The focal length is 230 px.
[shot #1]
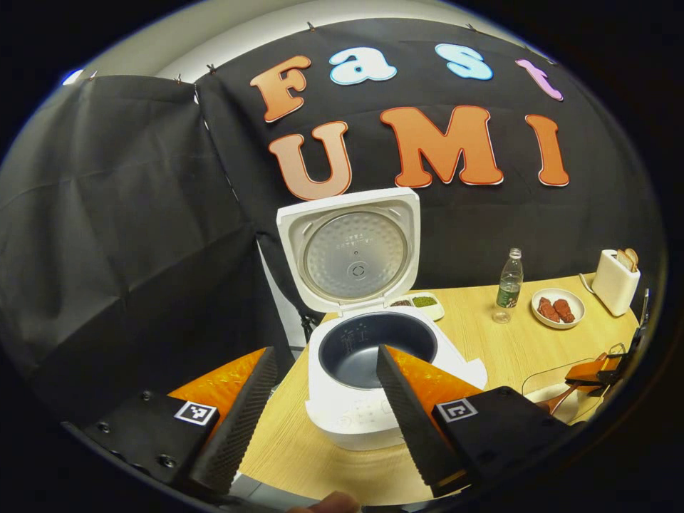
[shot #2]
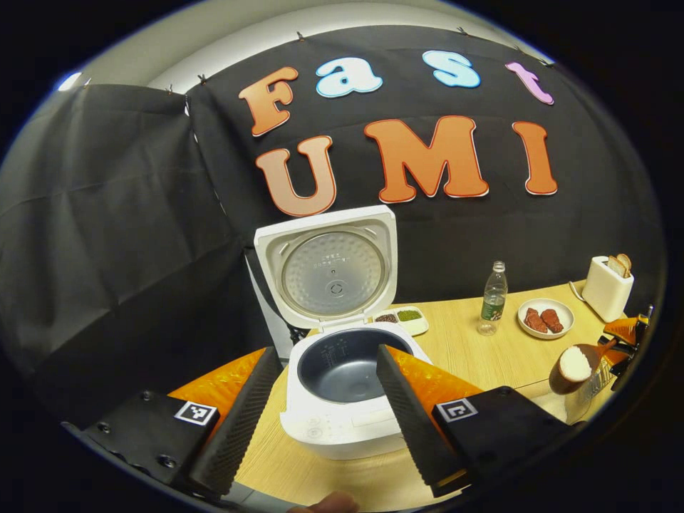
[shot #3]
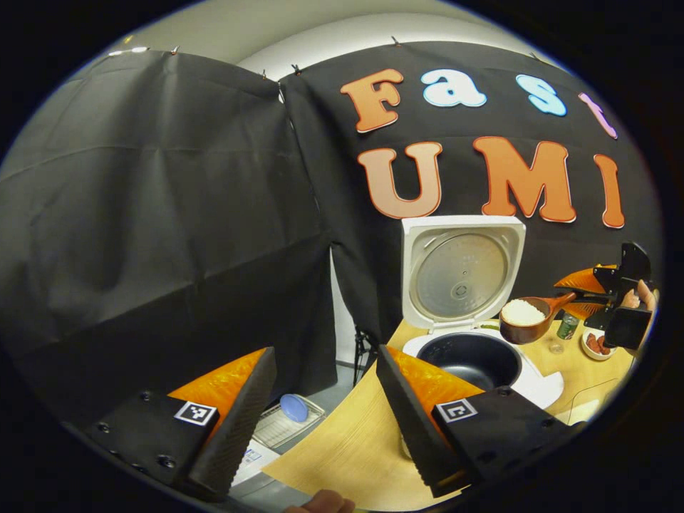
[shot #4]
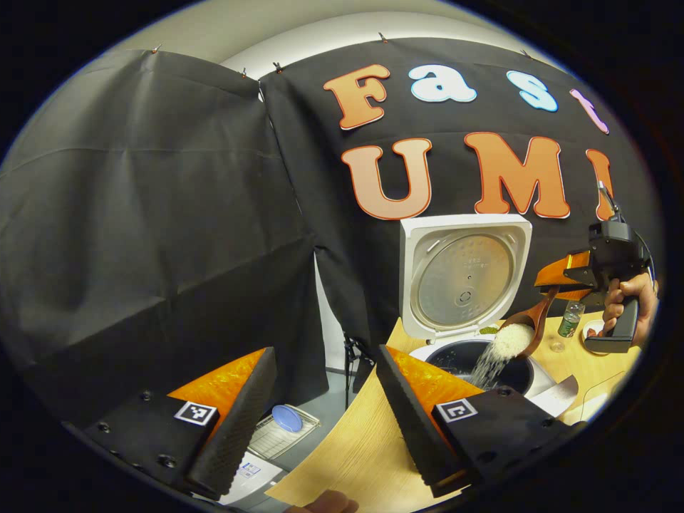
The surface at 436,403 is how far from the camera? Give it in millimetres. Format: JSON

{"answer_mm": 74}

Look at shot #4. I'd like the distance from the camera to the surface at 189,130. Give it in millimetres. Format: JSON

{"answer_mm": 461}

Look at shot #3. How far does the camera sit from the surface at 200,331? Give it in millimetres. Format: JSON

{"answer_mm": 455}

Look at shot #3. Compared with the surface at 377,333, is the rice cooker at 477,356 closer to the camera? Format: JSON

{"answer": true}

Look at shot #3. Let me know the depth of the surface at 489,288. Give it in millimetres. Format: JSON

{"answer_mm": 377}

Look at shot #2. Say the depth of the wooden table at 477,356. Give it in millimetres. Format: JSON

{"answer_mm": 426}

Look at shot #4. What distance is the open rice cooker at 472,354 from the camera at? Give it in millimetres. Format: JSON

{"answer_mm": 360}

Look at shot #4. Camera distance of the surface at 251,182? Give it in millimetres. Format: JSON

{"answer_mm": 686}

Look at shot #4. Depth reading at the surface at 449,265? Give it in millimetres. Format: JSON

{"answer_mm": 329}

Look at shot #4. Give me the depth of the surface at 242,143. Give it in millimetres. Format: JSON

{"answer_mm": 675}

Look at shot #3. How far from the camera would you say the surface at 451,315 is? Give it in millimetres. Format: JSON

{"answer_mm": 418}

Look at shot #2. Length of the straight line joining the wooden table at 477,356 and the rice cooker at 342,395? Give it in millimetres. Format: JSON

{"answer_mm": 329}

